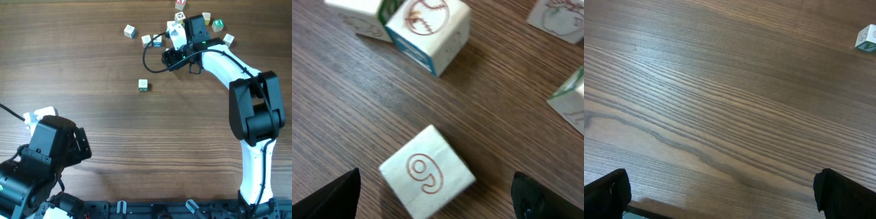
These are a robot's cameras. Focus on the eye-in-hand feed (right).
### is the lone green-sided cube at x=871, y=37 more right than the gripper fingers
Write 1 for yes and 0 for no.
1

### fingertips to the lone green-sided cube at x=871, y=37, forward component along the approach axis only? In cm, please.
26.5 centimeters

